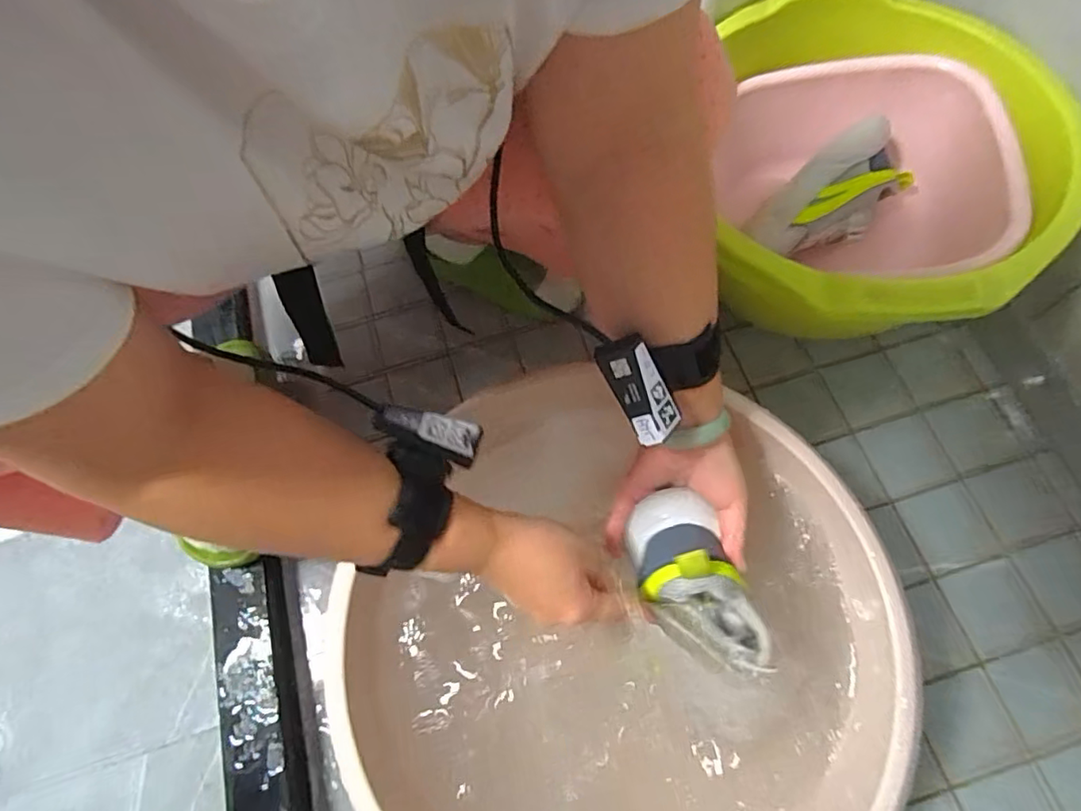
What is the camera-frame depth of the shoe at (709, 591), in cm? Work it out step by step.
Edge pixels: (663, 488), (744, 672)
Actual span across the line of sight ~ 14.8 cm
Apparent span = sqrt((744 - 663)**2 + (672 - 488)**2) = 201 px
Focal length ~ 580 px
Distance = focal length * actual span / apparent span = 580 * 14.8 / 201 = 42.7 cm
